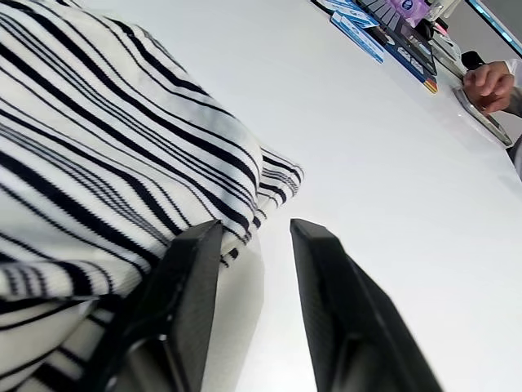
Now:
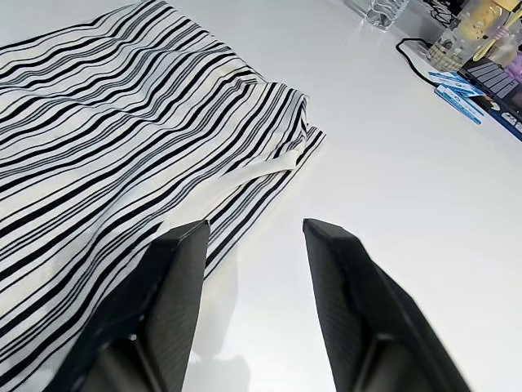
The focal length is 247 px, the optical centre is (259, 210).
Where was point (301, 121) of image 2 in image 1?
moved
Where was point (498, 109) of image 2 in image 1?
[393, 43]
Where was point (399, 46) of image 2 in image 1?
out of view
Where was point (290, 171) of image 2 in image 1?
moved
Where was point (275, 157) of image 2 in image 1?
moved
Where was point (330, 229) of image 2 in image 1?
on the gripper
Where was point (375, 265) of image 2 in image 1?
on the gripper
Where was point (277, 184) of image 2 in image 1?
moved
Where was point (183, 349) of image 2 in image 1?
on the gripper
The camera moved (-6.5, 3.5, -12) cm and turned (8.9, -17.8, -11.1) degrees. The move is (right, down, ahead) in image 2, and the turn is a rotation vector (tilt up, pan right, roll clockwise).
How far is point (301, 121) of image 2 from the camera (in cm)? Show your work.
Same point in image 1: it moved, so can't triangulate
Depth ≈ 27.6 cm
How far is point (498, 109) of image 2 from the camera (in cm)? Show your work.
Same point in image 1: (393, 43)
Lens distortion: small
Without the rotation = (393, 43) rotated by (-8.9, 17.8, 11.1) degrees = (531, 98)
Parallax in x = 531 - 498 = 33 px
Pixels from centre = 531 - 259 = 272 px
Depth = (focal length × move right - pixels from centre × move ahead) / parallax = (247 × (-6.5) - 272 × (-12)) / 33 = (-1605.5 - (-3264)) / 33 = 1658.5 / 33 = 50.3 cm
